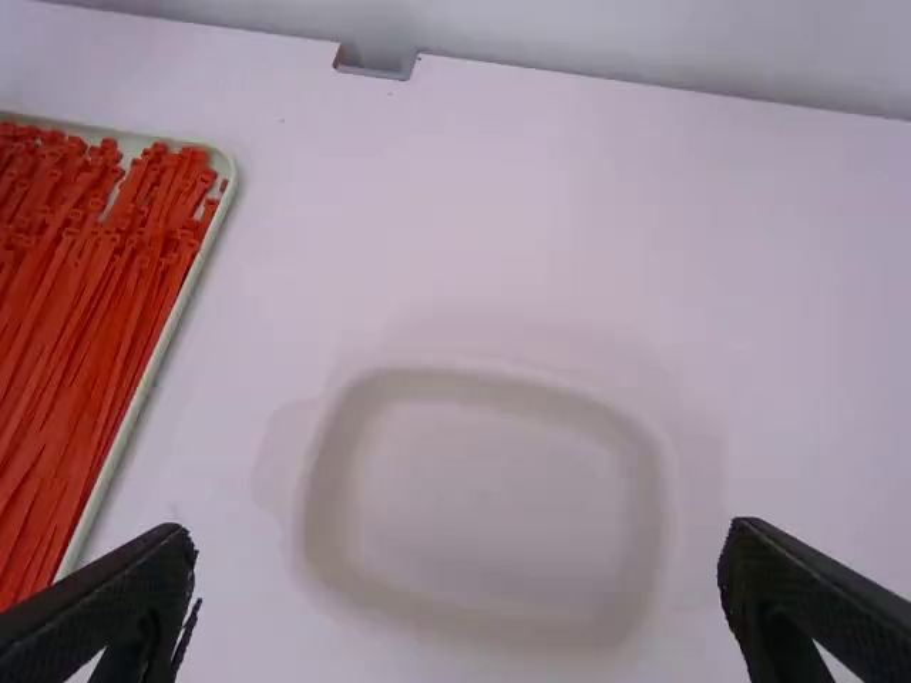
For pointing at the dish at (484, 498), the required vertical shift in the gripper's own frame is down.
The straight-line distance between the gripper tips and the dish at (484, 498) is 22.8 cm.
